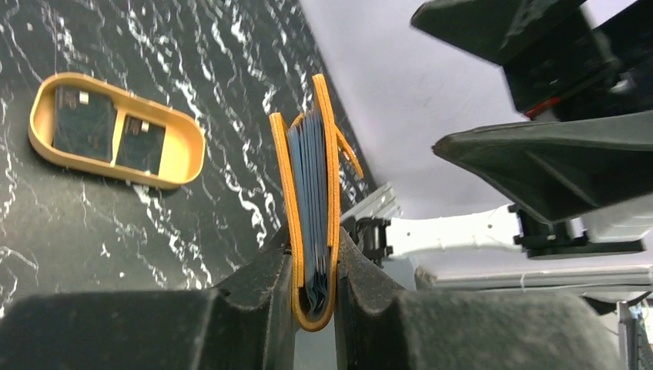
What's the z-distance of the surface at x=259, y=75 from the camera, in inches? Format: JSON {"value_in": 25.5}
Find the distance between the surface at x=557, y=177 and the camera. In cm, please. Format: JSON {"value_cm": 15.1}
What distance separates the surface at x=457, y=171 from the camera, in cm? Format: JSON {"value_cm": 75.2}
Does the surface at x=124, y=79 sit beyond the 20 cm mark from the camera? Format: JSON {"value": true}
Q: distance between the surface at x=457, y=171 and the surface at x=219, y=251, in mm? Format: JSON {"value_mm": 543}
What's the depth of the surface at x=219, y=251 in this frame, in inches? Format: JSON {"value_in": 19.6}
